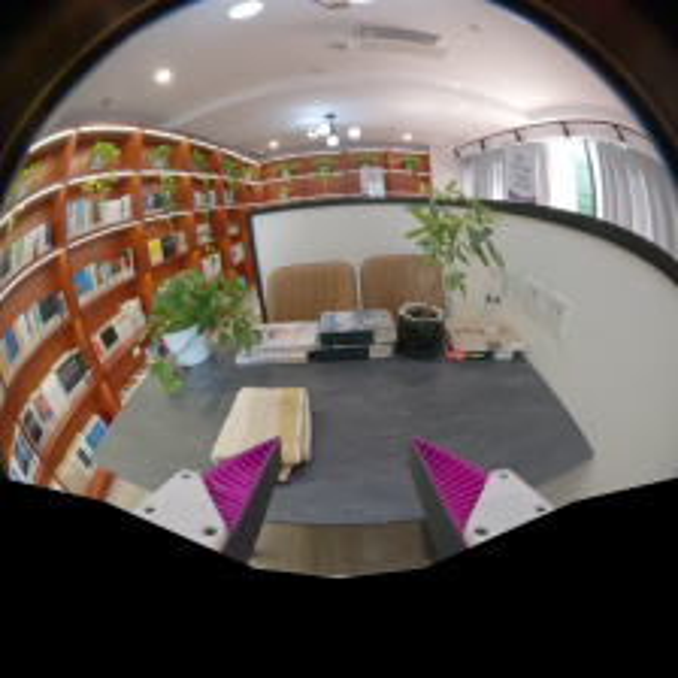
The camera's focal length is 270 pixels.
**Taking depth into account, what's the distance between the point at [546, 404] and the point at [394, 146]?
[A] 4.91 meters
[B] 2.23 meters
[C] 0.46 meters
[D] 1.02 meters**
[A]

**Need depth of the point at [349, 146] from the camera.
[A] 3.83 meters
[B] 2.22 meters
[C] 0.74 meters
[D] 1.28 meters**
[A]

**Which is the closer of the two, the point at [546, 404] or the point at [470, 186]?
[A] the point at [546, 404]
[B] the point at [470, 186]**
[A]

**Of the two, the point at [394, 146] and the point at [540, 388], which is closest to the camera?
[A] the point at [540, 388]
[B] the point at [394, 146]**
[A]

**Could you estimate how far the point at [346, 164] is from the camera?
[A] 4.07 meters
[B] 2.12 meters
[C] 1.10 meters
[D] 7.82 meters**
[A]

